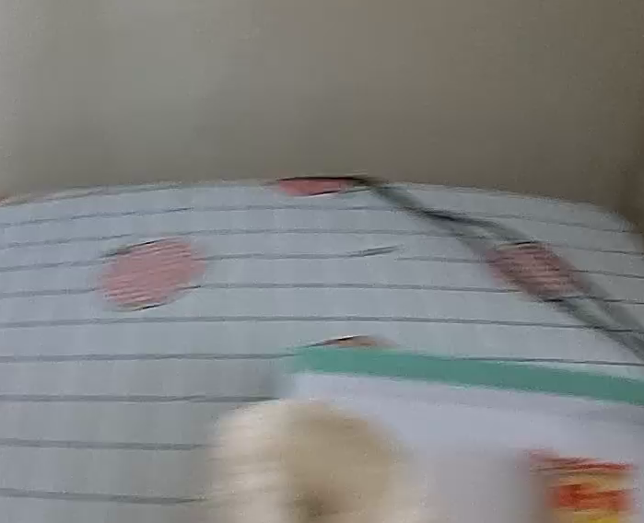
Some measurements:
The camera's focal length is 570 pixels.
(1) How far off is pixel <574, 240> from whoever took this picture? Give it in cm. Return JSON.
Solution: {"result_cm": 41.4}
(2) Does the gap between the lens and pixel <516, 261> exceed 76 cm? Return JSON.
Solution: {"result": false}
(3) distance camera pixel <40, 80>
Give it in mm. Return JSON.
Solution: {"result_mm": 455}
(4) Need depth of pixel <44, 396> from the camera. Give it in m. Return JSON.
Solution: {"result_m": 0.267}
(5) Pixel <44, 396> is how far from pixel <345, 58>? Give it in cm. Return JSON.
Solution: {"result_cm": 36.6}
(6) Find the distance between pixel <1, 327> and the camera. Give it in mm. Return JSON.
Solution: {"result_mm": 308}
